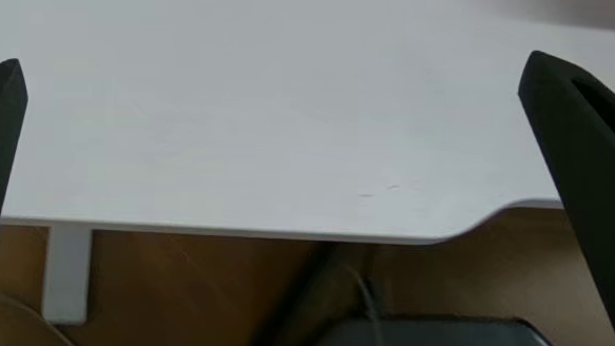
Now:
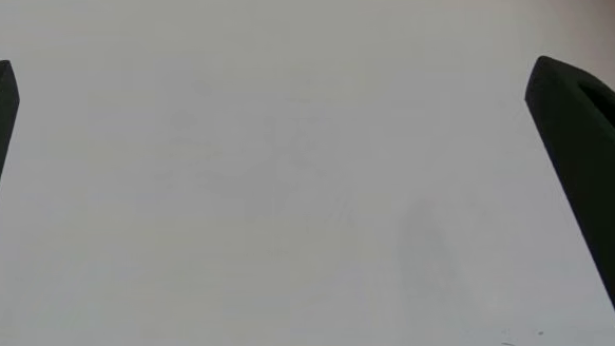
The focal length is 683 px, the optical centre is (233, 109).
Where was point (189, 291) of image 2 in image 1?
[120, 153]
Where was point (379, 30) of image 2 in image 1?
out of view
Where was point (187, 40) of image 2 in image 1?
out of view
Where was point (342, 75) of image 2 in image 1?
out of view
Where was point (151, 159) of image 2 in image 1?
[85, 32]
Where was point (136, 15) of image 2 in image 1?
out of view
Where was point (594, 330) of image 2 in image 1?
[434, 182]
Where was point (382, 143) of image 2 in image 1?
[289, 17]
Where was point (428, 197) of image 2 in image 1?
[322, 69]
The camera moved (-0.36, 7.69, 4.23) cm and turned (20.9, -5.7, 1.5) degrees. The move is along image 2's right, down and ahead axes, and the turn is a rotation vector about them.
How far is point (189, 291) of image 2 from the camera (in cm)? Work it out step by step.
Match in image 1: (120, 153)
Lens distortion: small
Without the rotation = (120, 153) rotated by (-20.9, 5.7, -1.5) degrees = (187, 422)
Parallax in y = 422 − 291 = 131 px
Pixels from centre = 422 − 109 = 313 px
Depth = (focal length × move down − pixels from centre × move ahead) ÷ parallax = (683 × 7.69 − 313 × 4.23) ÷ 131 = (5252.27 − 1323.99) ÷ 131 = 3928.28 ÷ 131 = 30.0 cm
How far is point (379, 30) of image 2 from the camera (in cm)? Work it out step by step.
Match in image 1: out of view, so can't triangulate
Estimated depth ≈ 43.4 cm
